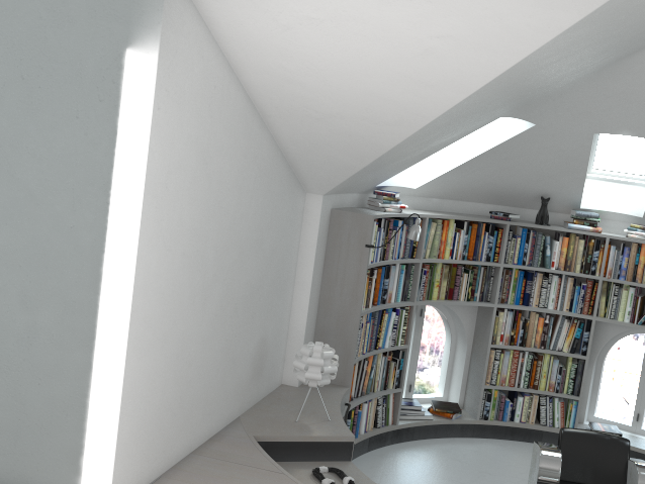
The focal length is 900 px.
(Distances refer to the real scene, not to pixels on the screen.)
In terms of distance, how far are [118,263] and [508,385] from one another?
16.6 ft

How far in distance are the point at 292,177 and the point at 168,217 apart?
1.94m

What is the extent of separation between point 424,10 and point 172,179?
148cm

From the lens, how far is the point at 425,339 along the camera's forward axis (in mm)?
28566

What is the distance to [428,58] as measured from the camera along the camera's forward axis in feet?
14.2

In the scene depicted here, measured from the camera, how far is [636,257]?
802 cm

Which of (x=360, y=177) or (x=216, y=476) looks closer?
(x=216, y=476)

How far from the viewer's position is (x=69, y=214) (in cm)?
429

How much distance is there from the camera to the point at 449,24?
3.98 meters

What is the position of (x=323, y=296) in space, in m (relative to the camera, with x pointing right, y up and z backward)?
(0.01, -0.43, -7.01)

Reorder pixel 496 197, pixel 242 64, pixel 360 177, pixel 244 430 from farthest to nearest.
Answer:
1. pixel 496 197
2. pixel 360 177
3. pixel 244 430
4. pixel 242 64

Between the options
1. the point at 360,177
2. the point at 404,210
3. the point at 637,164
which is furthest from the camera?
the point at 637,164

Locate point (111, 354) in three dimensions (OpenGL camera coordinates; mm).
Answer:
(-991, -529, -4293)

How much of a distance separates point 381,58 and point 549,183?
3966 mm

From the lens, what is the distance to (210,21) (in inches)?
177

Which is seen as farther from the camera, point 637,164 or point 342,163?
point 637,164

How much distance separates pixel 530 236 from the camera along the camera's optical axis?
26.8ft

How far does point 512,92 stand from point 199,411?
8.69ft

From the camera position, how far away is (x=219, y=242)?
5.18 meters

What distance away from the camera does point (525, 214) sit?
8.44 meters

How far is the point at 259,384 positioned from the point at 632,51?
11.4ft

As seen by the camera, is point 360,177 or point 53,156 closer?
point 53,156

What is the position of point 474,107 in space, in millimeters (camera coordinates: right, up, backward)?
(897, 793, -5236)
